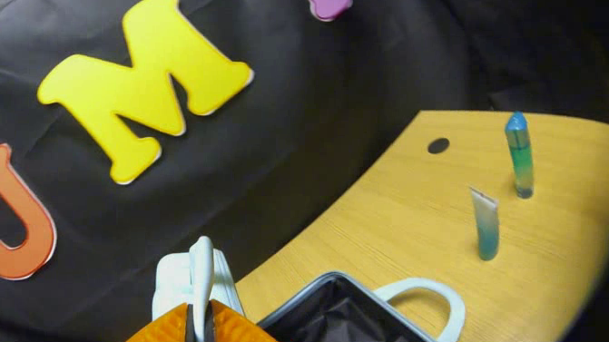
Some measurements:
1. is point x=132, y=32 closer than 7 in to the camera
No.
2. What depth would a depth sensor at the camera report for point x=265, y=113? Report lengths in inches.
21 in.
3. Compared with point x=399, y=109, is point x=320, y=293 closer to the camera?
Yes.
